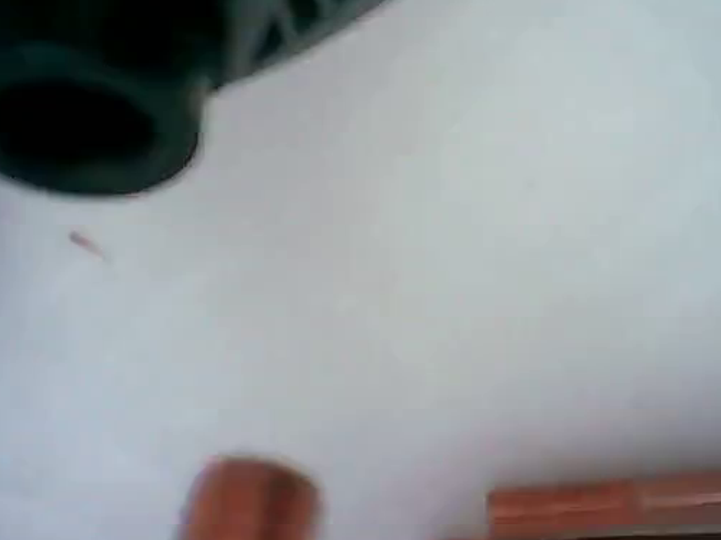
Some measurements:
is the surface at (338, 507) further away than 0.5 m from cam no
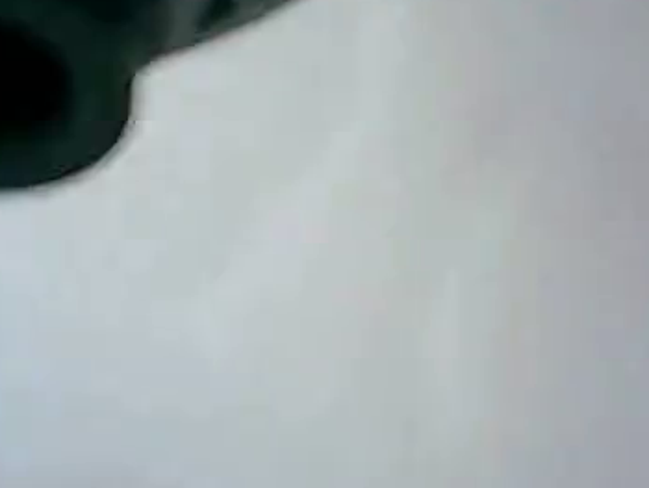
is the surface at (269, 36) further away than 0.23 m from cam no
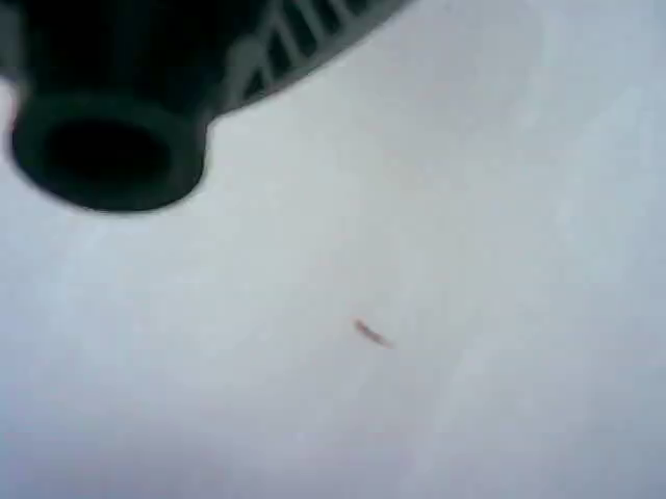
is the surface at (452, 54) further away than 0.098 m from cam yes
